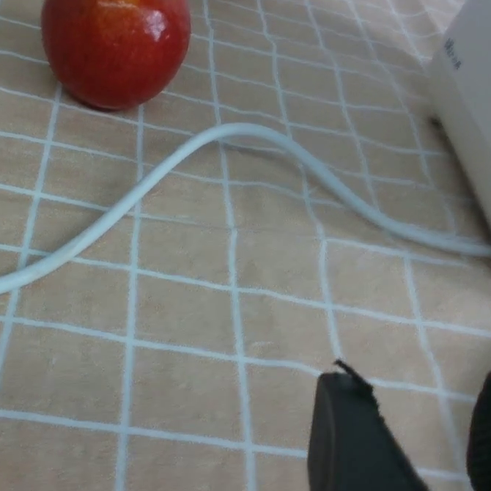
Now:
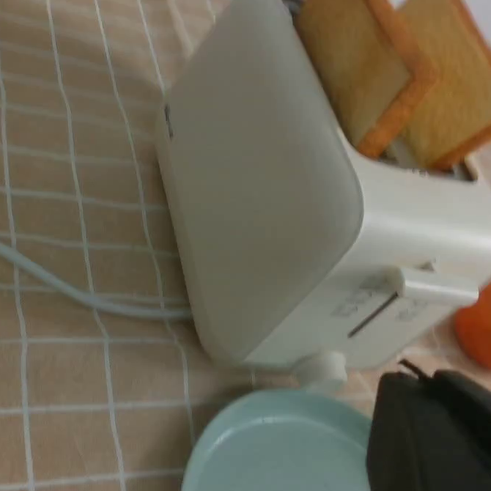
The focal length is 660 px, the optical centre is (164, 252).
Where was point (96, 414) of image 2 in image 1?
[403, 326]
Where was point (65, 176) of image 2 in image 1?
[339, 117]
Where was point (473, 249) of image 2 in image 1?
out of view
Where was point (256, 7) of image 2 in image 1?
out of view
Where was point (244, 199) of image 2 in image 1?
out of view
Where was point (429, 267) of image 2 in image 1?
out of view
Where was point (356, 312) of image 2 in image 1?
out of view
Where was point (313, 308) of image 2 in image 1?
out of view
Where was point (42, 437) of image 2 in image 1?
[349, 334]
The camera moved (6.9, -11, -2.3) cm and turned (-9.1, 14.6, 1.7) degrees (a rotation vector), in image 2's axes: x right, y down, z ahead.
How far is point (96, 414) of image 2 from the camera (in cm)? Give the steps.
Match in image 1: (403, 326)
Lens distortion: small
Corrected for the turn = (403, 326) rotated by (9.1, -14.6, -1.7) degrees = (225, 215)
Parallax in y = 215 - 414 = -199 px
Pixels from centre = 215 - 252 = -37 px
Depth = (focal length * move down - pixels from centre * move ahead) / parallax = (660 * (-11) - (-37) * (-2.3)) / (-199) = (-7260 - 85.1) / (-199) = -7345.1 / (-199) = 36.9 cm
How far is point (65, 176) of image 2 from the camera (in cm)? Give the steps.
Match in image 1: (339, 117)
Lens distortion: small
Corrected for the turn = (339, 117) rotated by (9.1, -14.6, -1.7) degrees = (165, 7)
Parallax in y = 7 - 176 = -169 px
Pixels from centre = 7 - 252 = -245 px
Depth = (focal length * move down - pixels from centre * move ahead) / parallax = (660 * (-11) - (-245) * (-2.3)) / (-169) = (-7260 - 563.5) / (-169) = -7823.5 / (-169) = 46.3 cm
